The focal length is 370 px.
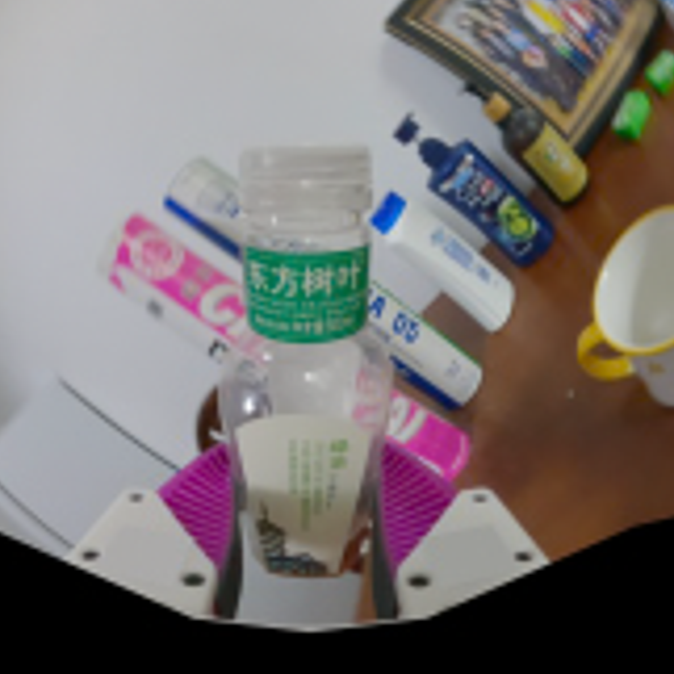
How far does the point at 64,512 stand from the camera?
76.5 cm

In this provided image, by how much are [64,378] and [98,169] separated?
0.748 meters

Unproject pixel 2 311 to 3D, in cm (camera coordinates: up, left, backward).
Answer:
(4.7, 116.7, -86.5)

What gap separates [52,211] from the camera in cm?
63.8

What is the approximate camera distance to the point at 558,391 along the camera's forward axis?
27.7 centimetres

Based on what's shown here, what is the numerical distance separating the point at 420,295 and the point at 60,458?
1.144m

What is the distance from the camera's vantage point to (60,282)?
748mm

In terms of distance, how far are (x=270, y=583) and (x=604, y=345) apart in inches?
43.93

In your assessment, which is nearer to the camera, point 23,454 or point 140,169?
point 140,169

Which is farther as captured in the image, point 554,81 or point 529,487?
point 554,81

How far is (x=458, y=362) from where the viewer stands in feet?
1.251

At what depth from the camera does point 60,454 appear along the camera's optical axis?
0.870 m

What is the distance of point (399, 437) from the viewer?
0.312 metres

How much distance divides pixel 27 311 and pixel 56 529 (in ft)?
2.263

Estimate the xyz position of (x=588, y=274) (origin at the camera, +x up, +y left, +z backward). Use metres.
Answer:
(0.057, -0.263, -0.309)

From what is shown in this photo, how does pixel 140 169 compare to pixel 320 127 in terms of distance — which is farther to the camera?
pixel 140 169

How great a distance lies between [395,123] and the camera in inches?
19.19
